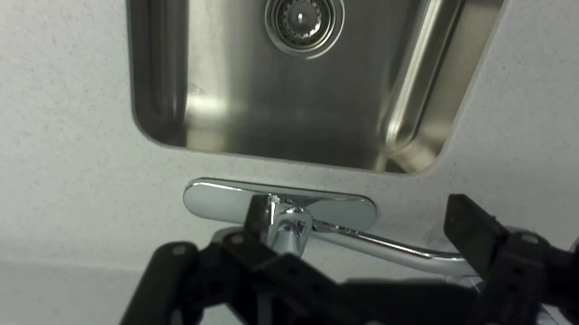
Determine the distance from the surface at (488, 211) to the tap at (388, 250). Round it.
22 centimeters

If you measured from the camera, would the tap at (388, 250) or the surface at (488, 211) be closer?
the tap at (388, 250)

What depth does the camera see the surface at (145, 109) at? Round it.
42 centimeters

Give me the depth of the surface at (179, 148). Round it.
40 centimeters

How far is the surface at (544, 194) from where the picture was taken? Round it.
45 centimeters

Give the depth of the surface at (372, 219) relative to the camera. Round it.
45 centimeters

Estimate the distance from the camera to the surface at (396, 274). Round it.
51 centimeters

